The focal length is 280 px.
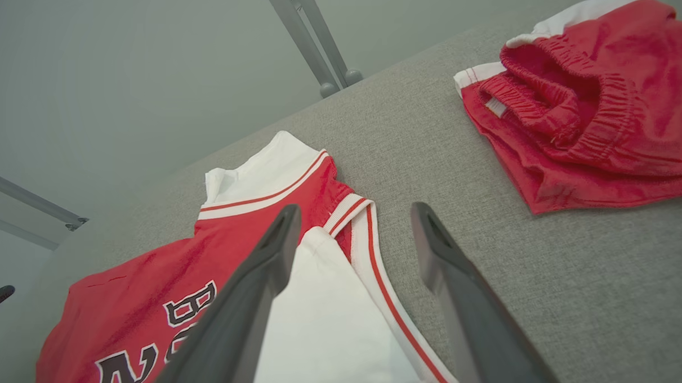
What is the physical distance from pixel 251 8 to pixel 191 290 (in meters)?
0.541

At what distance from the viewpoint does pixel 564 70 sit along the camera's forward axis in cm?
18.0

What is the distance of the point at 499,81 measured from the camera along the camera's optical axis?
0.202 metres

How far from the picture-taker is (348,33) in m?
0.593

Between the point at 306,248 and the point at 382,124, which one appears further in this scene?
the point at 382,124

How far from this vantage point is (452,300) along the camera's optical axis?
0.226 ft

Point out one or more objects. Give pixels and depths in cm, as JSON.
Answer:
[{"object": "garment", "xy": [155, 280], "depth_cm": 26.1}]

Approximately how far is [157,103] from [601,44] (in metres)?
0.807

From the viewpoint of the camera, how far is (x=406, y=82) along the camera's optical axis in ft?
1.030

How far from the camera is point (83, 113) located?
671 mm

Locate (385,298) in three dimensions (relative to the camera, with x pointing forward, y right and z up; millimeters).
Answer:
(175, 28, -68)

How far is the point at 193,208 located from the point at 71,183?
2.646 feet

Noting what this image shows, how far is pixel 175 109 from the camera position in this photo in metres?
0.691

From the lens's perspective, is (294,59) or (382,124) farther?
(294,59)

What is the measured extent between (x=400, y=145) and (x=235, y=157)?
0.799ft

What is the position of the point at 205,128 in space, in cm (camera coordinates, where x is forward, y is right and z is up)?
(73.8, -35.9, 16.7)

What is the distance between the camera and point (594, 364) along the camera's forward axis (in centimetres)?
12.2

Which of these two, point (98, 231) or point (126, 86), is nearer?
point (98, 231)
